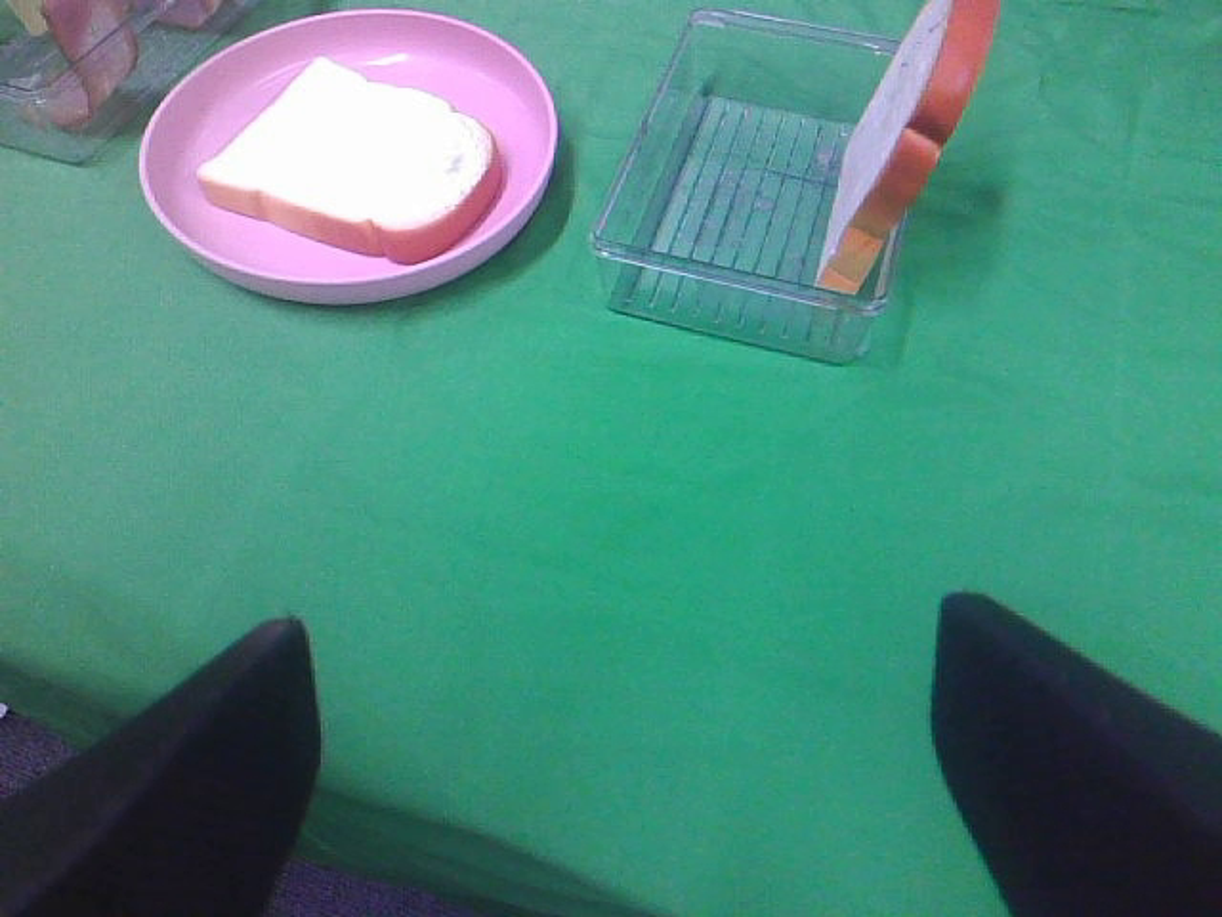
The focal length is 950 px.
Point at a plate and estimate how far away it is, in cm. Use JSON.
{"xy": [526, 96], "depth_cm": 50.7}
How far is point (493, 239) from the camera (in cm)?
44.8
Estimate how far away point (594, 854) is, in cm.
31.5
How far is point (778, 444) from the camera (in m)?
0.408
